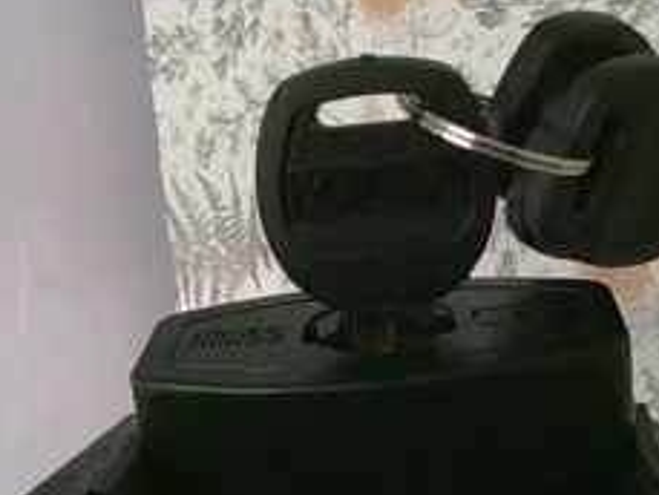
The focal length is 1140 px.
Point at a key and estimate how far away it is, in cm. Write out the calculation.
Pixel: (378, 214)
Edge pixels: (352, 62), (397, 305)
Size in the image = sqrt((397 - 352)^2 + (305 - 62)^2) = 247 px
Real size ≈ 2.7 cm
Distance from the camera = focal length * real size / size in the image = 1140 * 2.7 / 247 = 12.5 cm
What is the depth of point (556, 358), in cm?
12.2
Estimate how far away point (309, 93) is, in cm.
12.2
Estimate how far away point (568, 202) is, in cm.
12.3
